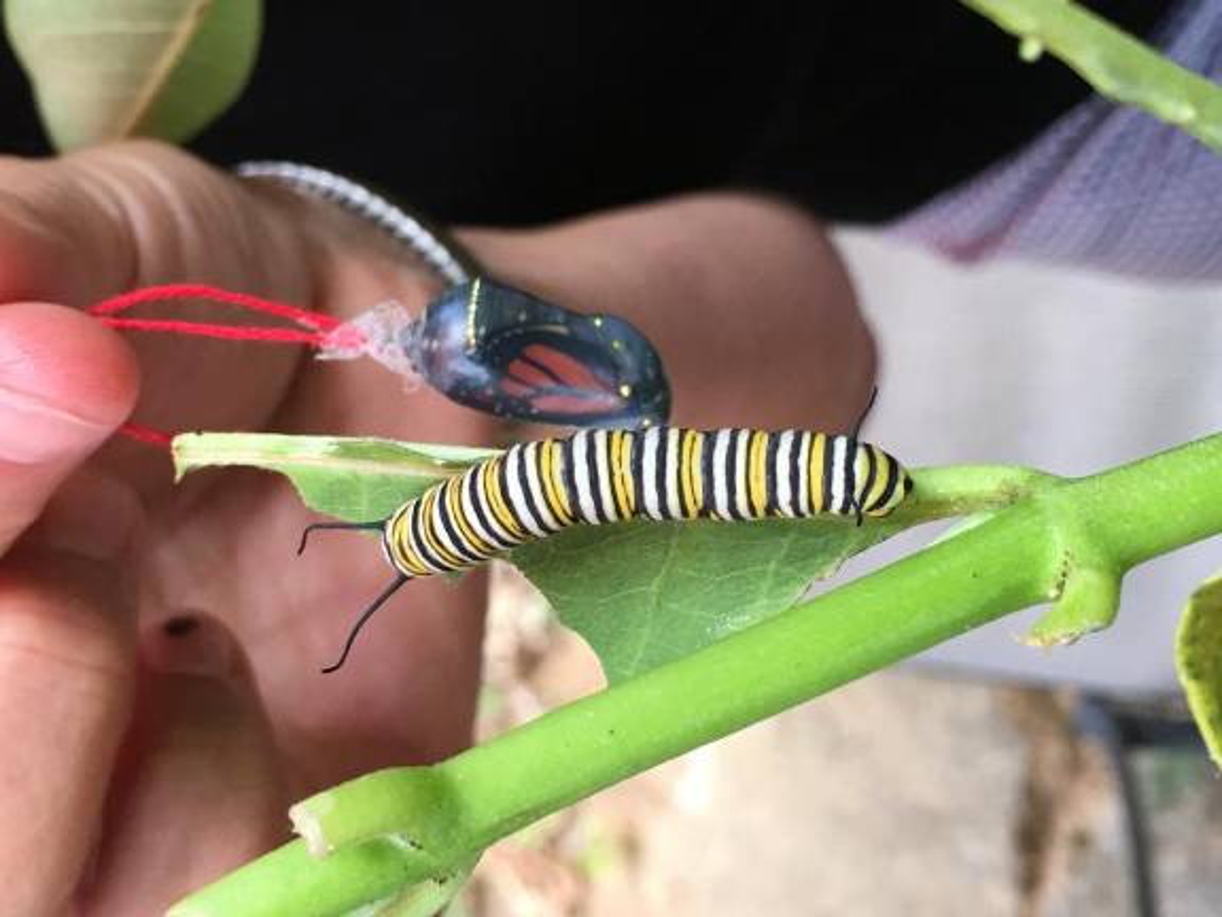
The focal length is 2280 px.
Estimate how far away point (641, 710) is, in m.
0.14
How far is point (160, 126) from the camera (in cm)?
24.0
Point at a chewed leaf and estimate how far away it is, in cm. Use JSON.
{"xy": [582, 561], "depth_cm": 16.9}
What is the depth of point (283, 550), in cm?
23.6
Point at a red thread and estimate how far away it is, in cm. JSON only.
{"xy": [249, 302], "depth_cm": 18.1}
